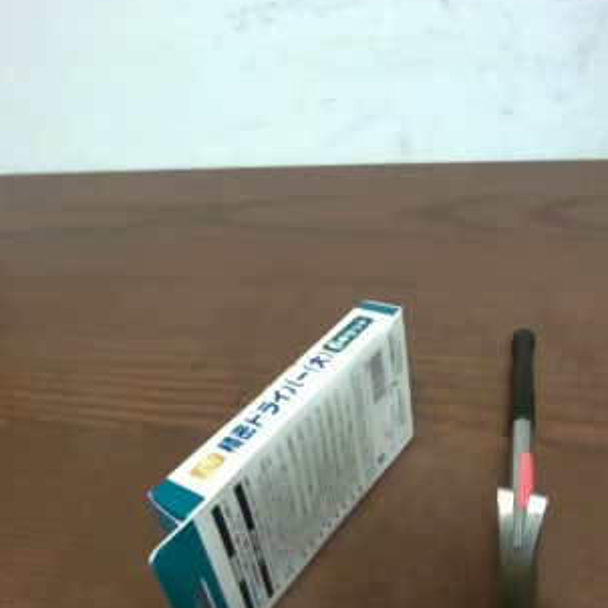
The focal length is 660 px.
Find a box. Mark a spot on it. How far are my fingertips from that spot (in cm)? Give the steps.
Where the fingertips would meet: pixel (318, 580), depth ≈ 9.5 cm
Box: pixel (254, 500), depth ≈ 23.0 cm
Ahead = object depth − fingertip depth = 23.0 − 9.5 = 13.5 cm
Right of the fingertips ≈ -2.4 cm
Down from the fingertips ≈ 1.9 cm
Total distance = √(ahead² + right² + down²) = √(13.5² + (-2.4)² + 1.9²) = 13.8 cm
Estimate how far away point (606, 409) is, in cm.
33.3
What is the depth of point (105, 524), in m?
0.305
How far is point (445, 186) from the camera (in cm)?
55.7
